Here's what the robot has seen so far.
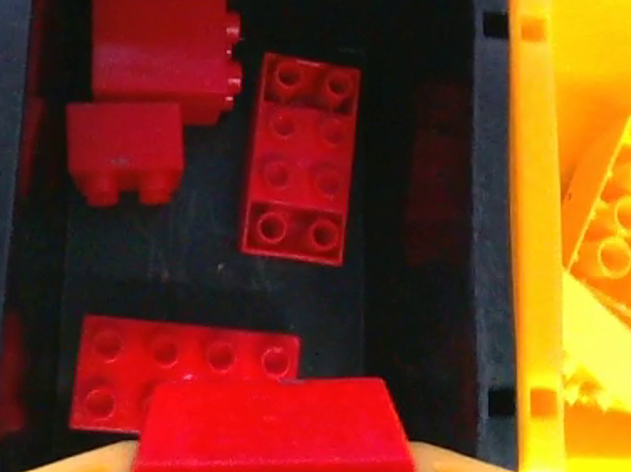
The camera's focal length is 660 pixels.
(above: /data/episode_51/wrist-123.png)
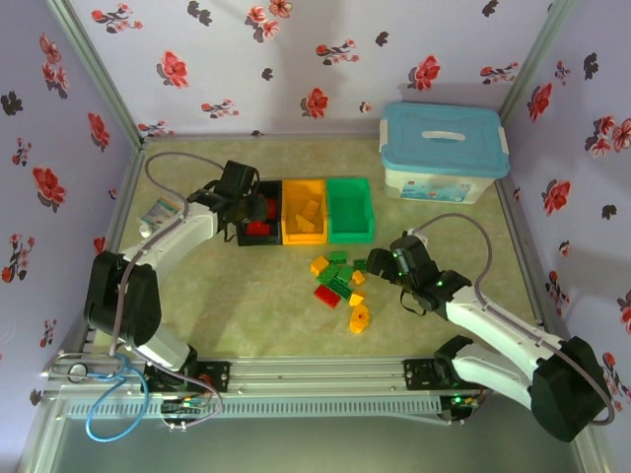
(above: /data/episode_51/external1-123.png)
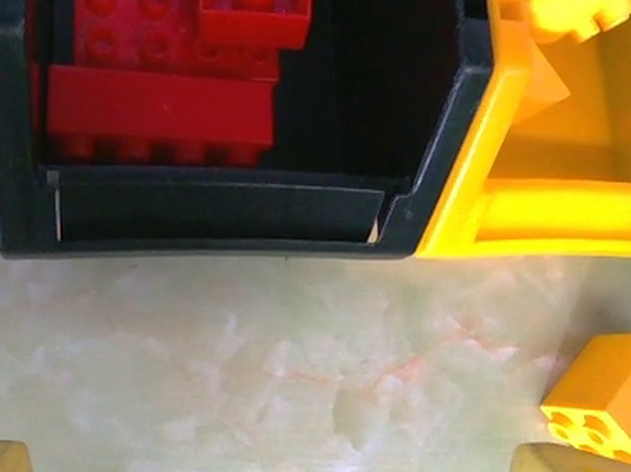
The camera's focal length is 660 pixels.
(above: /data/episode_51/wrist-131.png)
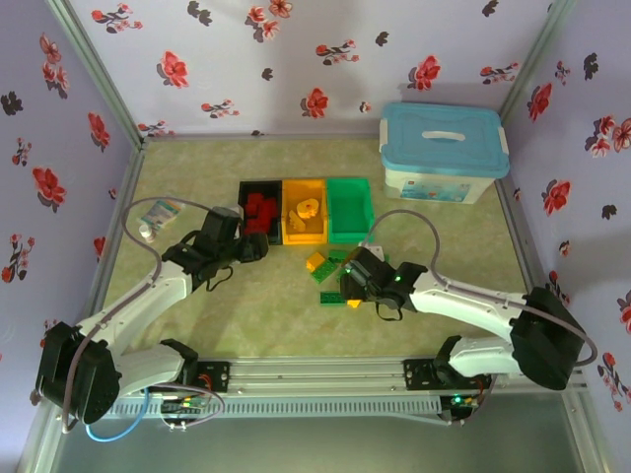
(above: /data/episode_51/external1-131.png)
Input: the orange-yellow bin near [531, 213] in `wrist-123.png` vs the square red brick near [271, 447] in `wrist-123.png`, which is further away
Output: The orange-yellow bin
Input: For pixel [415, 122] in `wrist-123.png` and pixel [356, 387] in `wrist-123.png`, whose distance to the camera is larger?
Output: Pixel [415, 122] in `wrist-123.png`
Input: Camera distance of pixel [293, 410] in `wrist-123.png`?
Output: About 8.3 cm
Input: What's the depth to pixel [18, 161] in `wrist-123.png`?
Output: About 13.2 cm
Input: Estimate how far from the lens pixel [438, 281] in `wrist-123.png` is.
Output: About 17.2 cm
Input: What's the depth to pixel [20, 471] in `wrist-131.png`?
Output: About 8.8 cm
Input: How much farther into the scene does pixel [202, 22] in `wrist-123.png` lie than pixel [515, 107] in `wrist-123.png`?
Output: About 2.7 cm
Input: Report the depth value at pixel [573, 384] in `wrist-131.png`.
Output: About 24.6 cm
